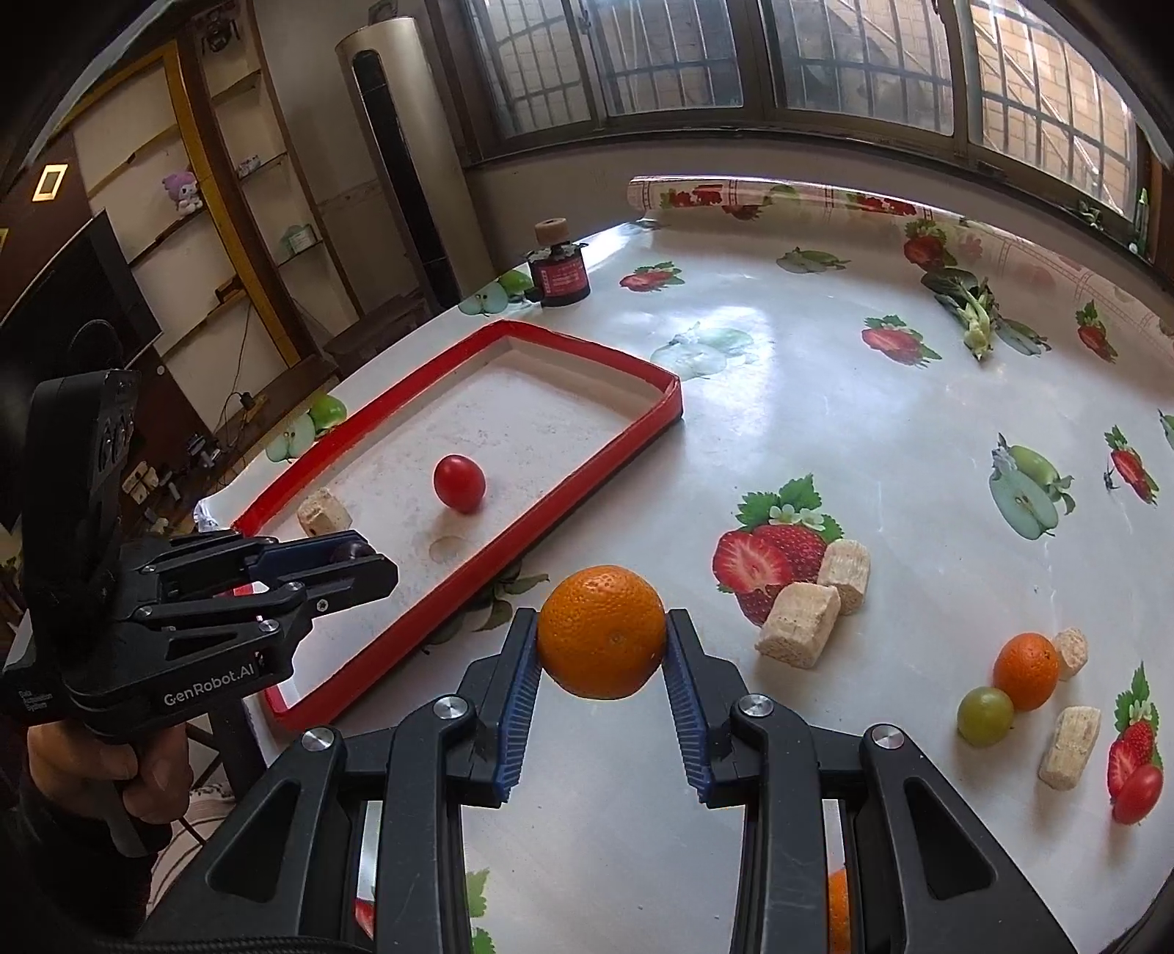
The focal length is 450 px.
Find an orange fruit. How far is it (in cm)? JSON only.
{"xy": [601, 624], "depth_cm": 10.5}
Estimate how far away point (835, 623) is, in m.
0.18
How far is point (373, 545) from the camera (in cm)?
26.2
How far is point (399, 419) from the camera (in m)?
0.35
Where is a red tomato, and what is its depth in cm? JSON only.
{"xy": [458, 481], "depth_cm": 24.6}
